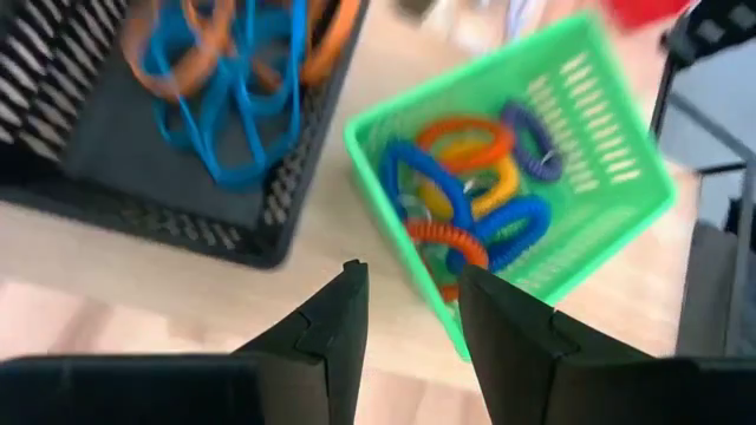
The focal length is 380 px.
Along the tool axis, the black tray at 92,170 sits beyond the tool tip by 8.5 cm.
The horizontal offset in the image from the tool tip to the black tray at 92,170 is 15.2 cm left.
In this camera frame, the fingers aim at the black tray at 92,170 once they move up.
